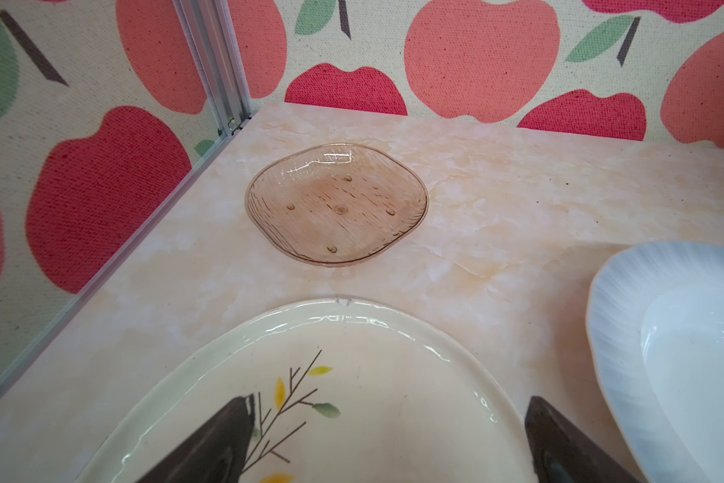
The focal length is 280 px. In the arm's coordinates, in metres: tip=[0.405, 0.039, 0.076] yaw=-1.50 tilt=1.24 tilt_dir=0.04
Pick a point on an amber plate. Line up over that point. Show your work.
Amber plate: at (334, 206)
Where the gripper would land: (380, 452)
Gap right in the image ≈ -0.045 m
Gap up in the image ≈ 0.180 m
Image right, in the arm's axes = (cos(yaw), sin(yaw)) = (cos(-1.50), sin(-1.50)) = (0.071, -0.997)
Image up, in the arm's axes = (-sin(yaw), cos(yaw)) = (0.997, 0.071)
Move = gap right * image right + gap up * image up = -0.045 * (0.071, -0.997) + 0.180 * (0.997, 0.071) = (0.176, 0.058) m
New position = tip + move = (0.405, 0.039) + (0.176, 0.058) = (0.581, 0.097) m
Distance to move = sqrt(0.176^2 + 0.058^2) = 0.185 m
Lined up already (within 0.02 m)? 0.185 >= 0.02, so no
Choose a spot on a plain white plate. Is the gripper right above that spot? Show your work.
Plain white plate: at (689, 342)
Where the gripper would land: (380, 452)
Gap right in the image ≈ 0.210 m
Gap up in the image ≈ 0.060 m
Image right, in the arm's axes = (cos(yaw), sin(yaw)) = (cos(-1.50), sin(-1.50)) = (0.071, -0.997)
Image up, in the arm's axes = (-sin(yaw), cos(yaw)) = (0.997, 0.071)
Move = gap right * image right + gap up * image up = 0.210 * (0.071, -0.997) + 0.060 * (0.997, 0.071) = (0.075, -0.205) m
New position = tip + move = (0.405, 0.039) + (0.075, -0.205) = (0.480, -0.166) m
Distance to move = sqrt(0.075^2 + (-0.205)^2) = 0.218 m
Lined up (within 0.02 m)? 0.218 >= 0.02, so no
